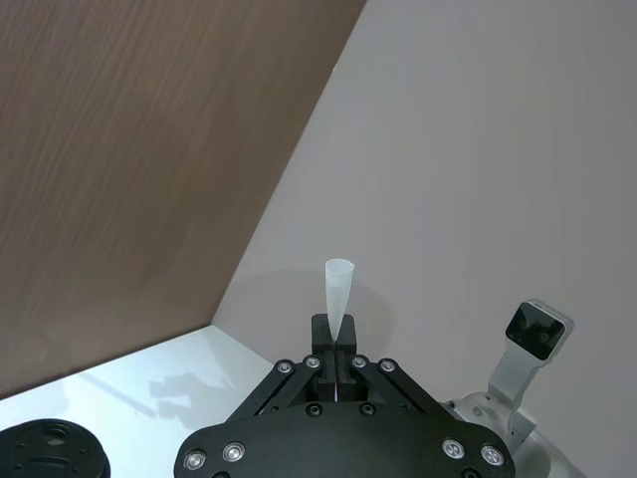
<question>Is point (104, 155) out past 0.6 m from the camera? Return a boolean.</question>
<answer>False</answer>
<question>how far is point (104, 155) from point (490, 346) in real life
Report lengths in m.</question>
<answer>0.674</answer>
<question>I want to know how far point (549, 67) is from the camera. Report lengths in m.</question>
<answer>0.643</answer>
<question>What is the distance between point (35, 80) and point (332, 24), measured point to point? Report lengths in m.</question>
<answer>0.507</answer>
